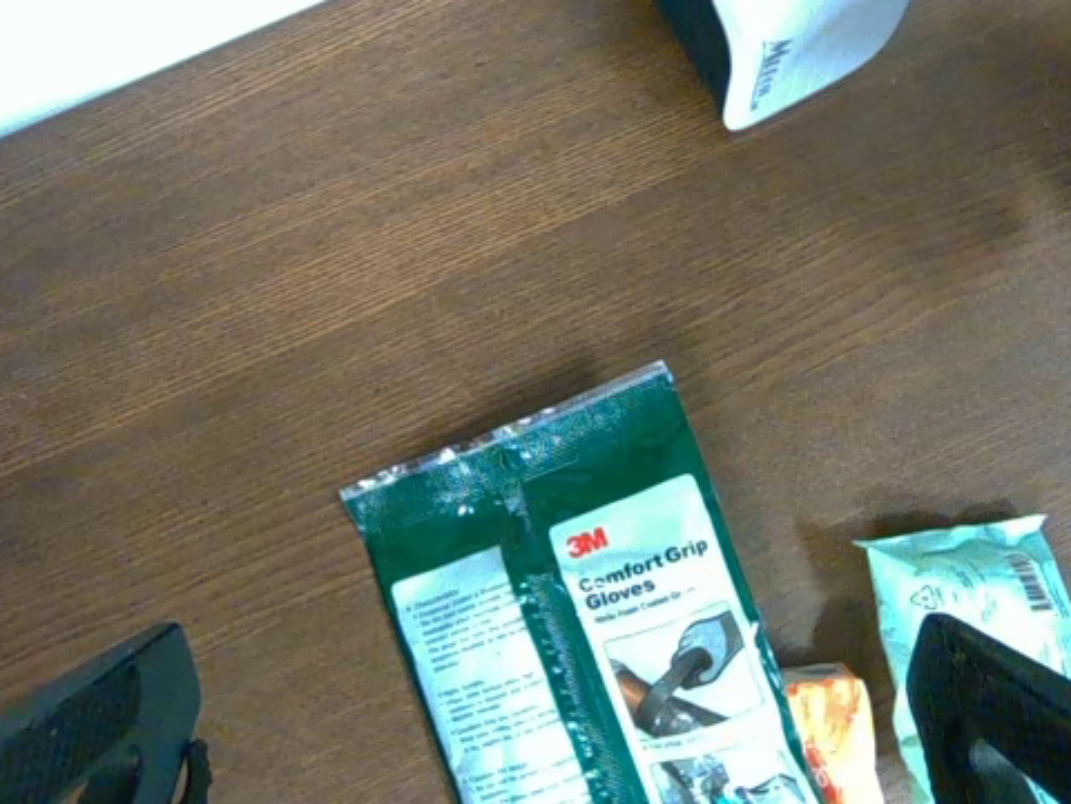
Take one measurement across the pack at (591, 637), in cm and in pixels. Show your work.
True size ~ 13.2 cm
Edge pixels: (425, 701), (744, 579)
Size in pixels = sqrt((744 - 425)**2 + (701 - 579)**2) = 342 px
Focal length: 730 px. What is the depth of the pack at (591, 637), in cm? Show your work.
Distance = focal length * true size / size in pixels = 730 * 13.2 / 342 = 28.2 cm
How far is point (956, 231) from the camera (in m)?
0.323
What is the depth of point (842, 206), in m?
0.324
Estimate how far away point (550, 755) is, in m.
0.272
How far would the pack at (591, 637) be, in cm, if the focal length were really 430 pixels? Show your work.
Distance = focal length * true size / size in pixels = 430 * 13.2 / 342 = 16.6 cm
